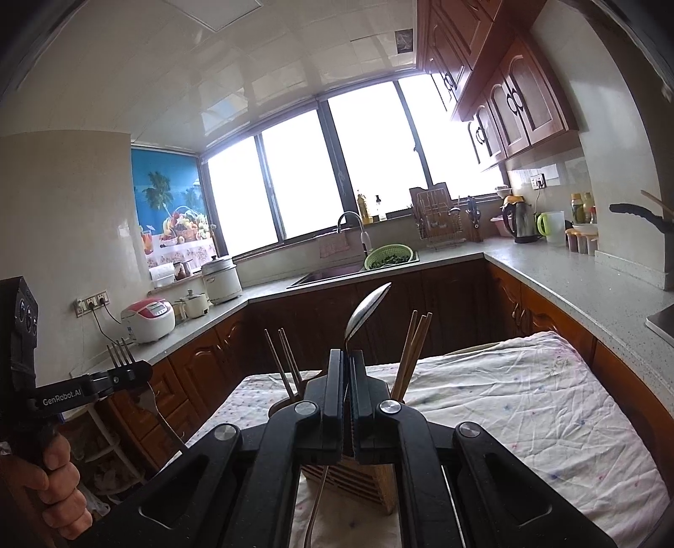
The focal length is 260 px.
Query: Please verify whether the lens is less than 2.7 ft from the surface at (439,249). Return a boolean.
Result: false
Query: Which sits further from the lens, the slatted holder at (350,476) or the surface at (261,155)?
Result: the surface at (261,155)
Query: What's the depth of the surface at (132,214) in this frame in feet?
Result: ~4.3 ft
